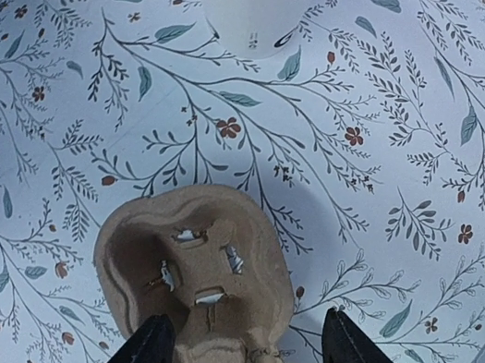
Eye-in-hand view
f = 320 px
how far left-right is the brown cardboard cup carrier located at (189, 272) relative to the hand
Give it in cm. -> 3.6 cm to the left
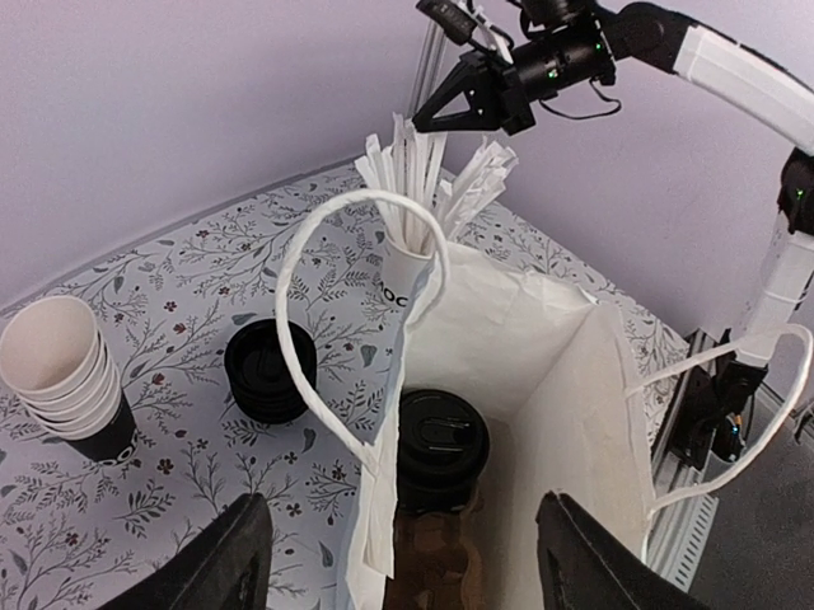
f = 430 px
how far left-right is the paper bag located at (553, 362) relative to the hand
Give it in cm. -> 11.1 cm to the right
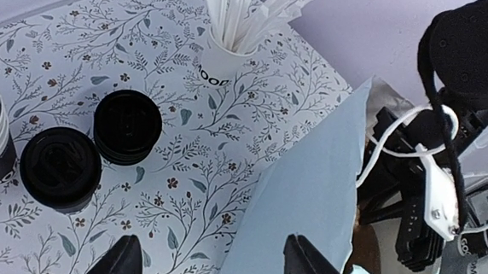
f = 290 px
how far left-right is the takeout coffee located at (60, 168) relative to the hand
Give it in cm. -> 15.0 cm to the left
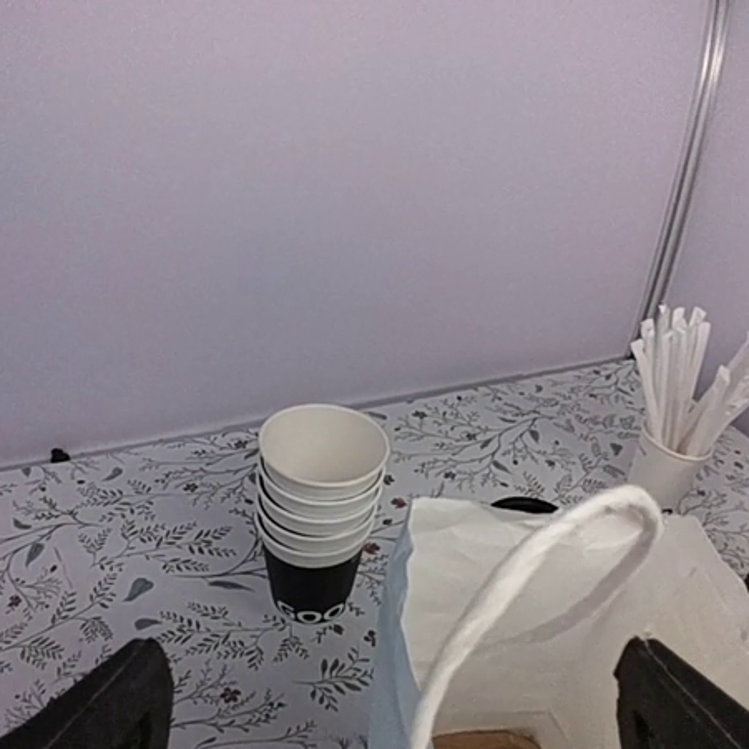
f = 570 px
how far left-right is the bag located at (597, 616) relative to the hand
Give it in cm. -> 9.7 cm to the right
